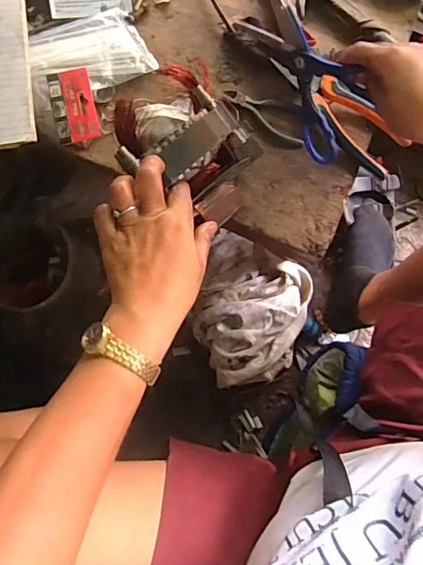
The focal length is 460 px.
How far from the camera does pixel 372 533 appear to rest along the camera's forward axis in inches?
12.09

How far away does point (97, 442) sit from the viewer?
338mm

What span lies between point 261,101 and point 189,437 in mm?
575

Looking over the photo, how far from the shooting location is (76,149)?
52.7cm

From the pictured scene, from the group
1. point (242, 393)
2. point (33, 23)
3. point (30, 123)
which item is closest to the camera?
point (30, 123)

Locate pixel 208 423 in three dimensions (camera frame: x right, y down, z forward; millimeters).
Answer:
(-4, 233, 837)

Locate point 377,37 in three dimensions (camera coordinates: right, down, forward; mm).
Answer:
(203, -300, 519)

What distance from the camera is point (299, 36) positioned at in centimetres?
43.8

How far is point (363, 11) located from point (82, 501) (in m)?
0.582

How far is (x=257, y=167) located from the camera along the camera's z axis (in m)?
0.523

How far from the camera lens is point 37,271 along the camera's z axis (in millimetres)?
666

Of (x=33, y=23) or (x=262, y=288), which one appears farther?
(x=262, y=288)

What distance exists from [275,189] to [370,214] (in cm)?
33.7

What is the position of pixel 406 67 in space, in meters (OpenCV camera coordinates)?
(0.165, -0.181, 0.362)

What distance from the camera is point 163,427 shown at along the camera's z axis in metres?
0.854

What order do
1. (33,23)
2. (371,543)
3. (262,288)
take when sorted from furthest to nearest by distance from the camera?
(262,288) > (33,23) > (371,543)

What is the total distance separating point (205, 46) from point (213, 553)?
1.752 ft

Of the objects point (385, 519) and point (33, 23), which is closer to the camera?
point (385, 519)

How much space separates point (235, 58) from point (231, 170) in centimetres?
18.7

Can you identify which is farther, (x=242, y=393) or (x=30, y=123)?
(x=242, y=393)

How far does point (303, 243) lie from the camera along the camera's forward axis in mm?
519

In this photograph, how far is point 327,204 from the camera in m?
0.521

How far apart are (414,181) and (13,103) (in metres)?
0.691
